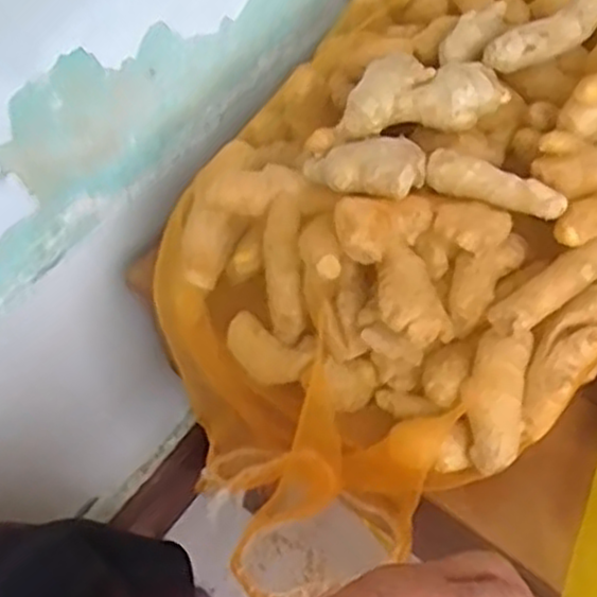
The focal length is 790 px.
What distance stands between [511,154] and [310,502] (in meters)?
0.261

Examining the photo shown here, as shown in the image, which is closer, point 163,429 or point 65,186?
point 65,186

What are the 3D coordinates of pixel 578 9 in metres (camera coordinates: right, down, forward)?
(0.179, -0.185, 0.505)

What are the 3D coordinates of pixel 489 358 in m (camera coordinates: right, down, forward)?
(0.110, 0.035, 0.452)

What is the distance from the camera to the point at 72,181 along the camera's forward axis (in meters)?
0.577

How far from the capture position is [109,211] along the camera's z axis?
0.625 metres

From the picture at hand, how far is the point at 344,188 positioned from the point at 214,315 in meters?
0.143

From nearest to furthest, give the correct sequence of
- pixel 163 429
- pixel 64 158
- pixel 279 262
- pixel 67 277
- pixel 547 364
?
pixel 547 364, pixel 279 262, pixel 64 158, pixel 67 277, pixel 163 429

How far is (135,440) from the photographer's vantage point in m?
0.786

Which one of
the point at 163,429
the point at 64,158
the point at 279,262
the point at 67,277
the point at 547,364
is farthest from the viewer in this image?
the point at 163,429

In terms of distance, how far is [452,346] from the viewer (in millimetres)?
477

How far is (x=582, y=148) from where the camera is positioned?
0.480m

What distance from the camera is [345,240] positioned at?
1.502ft

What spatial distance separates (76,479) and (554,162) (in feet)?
1.630

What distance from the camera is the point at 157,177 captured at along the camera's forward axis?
65.2cm

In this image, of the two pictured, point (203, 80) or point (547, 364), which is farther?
point (203, 80)

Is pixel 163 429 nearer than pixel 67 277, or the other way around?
pixel 67 277

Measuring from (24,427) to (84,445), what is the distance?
0.069 metres

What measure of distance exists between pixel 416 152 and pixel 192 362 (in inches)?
8.40

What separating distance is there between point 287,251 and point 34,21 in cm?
20.2

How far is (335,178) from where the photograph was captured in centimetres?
47.9

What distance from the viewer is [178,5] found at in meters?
0.589

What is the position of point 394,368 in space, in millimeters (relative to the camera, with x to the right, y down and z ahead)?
(59, 43, 485)
